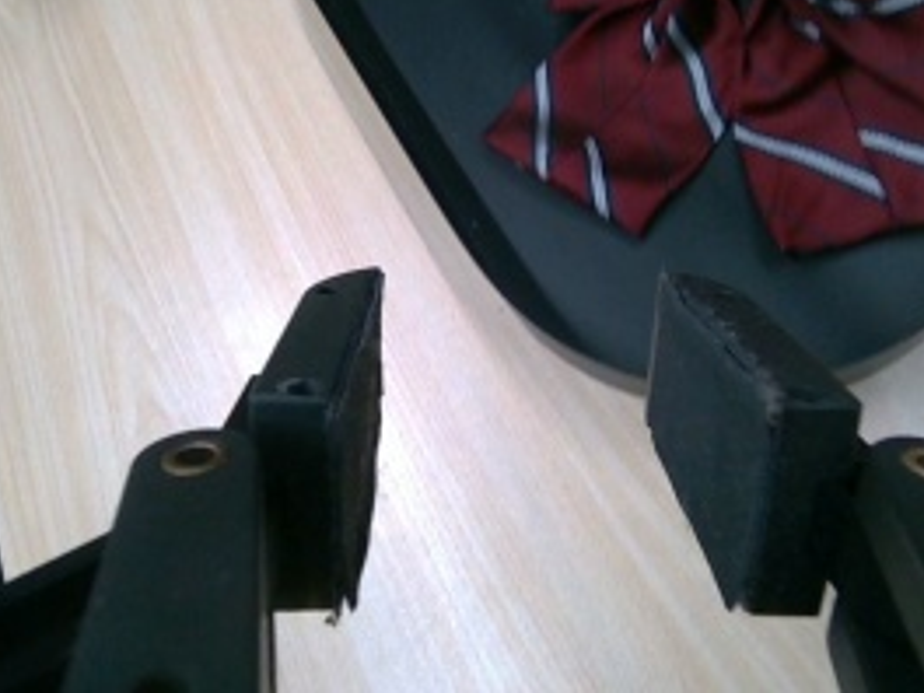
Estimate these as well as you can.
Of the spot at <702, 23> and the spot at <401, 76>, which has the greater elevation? spot at <702, 23>
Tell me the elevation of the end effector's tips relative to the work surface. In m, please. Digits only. 0.112
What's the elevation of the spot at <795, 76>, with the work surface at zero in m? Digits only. 0.018
